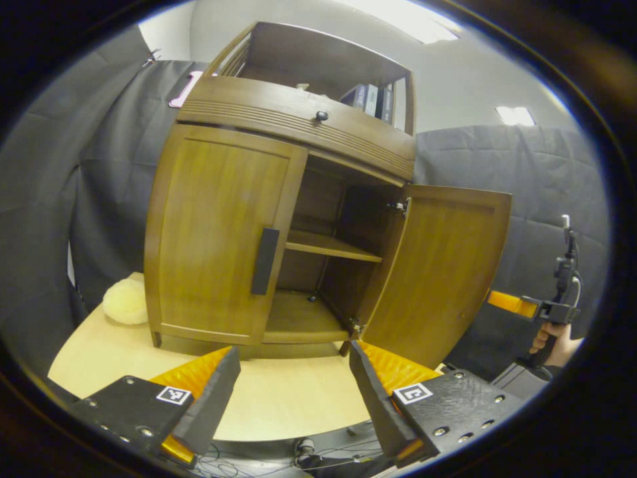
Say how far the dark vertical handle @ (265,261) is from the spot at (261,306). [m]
0.135 m
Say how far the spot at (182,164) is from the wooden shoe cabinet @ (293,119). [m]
0.250 m
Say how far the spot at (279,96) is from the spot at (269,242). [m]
0.364 m
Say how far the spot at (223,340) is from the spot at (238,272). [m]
0.222 m
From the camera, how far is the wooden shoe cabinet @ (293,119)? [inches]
15.0 in
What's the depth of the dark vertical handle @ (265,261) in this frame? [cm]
40.7 cm
